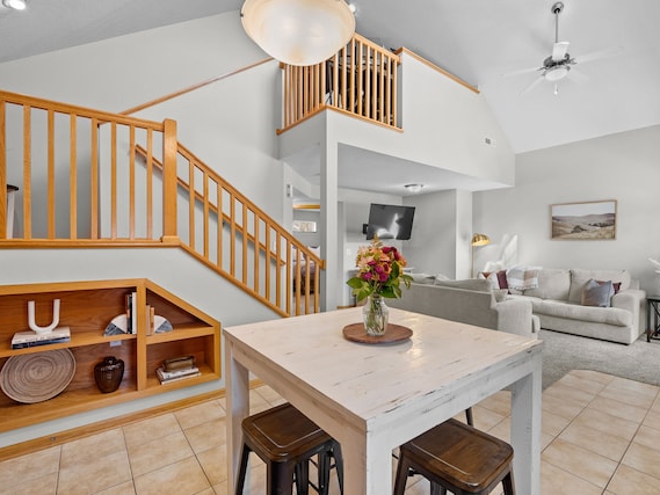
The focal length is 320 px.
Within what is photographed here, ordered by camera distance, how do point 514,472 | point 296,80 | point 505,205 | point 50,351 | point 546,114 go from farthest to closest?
point 505,205 > point 546,114 > point 296,80 > point 50,351 > point 514,472

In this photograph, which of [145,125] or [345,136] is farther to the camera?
[345,136]

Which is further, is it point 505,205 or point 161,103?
point 505,205

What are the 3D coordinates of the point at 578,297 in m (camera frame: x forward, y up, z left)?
(4.62, -0.73, -3.62)

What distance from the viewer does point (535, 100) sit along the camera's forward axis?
15.6ft

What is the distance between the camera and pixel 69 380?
7.37ft

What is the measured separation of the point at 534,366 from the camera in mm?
1261

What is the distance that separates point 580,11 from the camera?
3478mm

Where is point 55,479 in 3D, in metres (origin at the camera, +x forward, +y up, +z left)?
(1.74, -1.22, 1.44)

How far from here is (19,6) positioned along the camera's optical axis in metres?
2.47

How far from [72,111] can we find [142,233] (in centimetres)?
128

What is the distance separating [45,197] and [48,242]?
1729mm

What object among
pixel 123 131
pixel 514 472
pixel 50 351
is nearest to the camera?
pixel 514 472

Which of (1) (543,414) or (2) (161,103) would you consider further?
(2) (161,103)

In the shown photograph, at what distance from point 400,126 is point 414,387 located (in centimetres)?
352

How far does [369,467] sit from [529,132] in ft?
20.0

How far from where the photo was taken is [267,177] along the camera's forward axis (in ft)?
13.5

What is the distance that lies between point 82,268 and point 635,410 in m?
3.95

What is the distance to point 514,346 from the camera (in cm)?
125

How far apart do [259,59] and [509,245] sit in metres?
5.17

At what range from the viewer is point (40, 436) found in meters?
2.01

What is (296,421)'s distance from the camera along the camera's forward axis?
4.17ft

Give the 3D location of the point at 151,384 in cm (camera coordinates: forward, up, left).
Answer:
(241, -100, 130)
